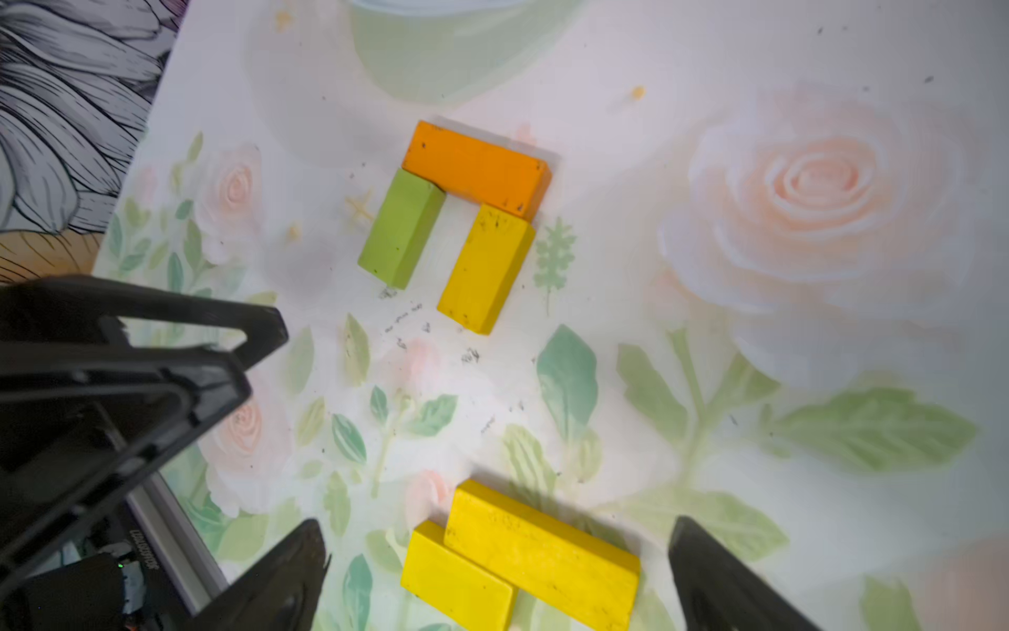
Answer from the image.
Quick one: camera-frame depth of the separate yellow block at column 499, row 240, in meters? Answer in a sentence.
In camera coordinates, the separate yellow block at column 499, row 240 has a depth of 0.186 m.
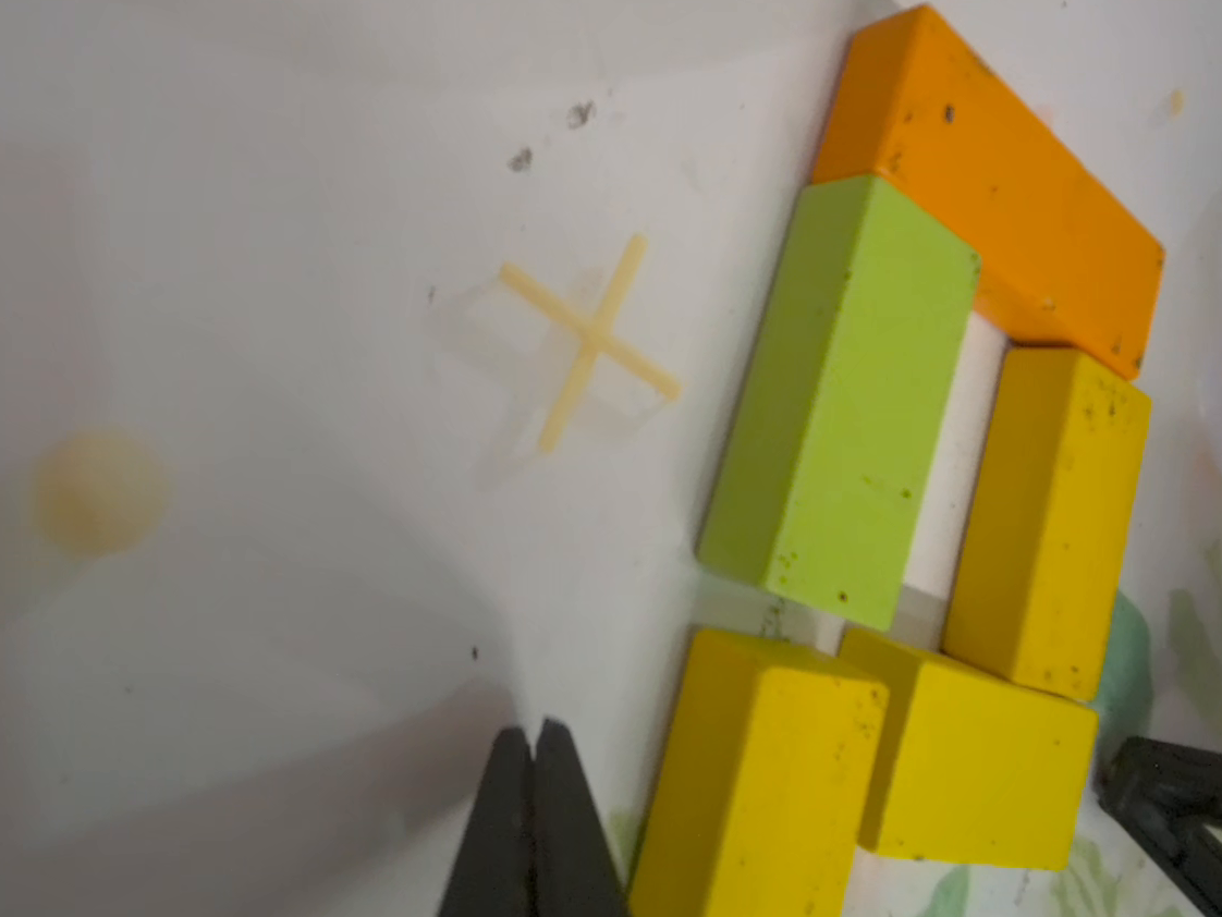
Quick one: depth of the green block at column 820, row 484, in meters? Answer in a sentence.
In camera coordinates, the green block at column 820, row 484 has a depth of 0.106 m.
